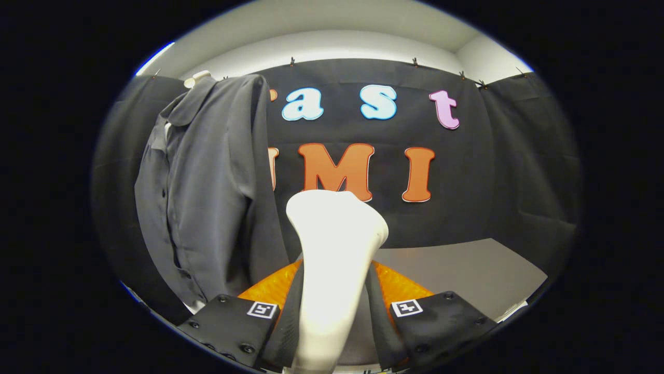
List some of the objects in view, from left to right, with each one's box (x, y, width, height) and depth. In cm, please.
light blue letter: [282, 88, 41, 33]; 83.2 cm
orange letter: [298, 143, 77, 59]; 86.5 cm
light blue letter: [360, 85, 37, 35]; 79.8 cm
orange letter: [402, 147, 33, 55]; 83.6 cm
pink letter: [429, 90, 30, 39]; 74.5 cm

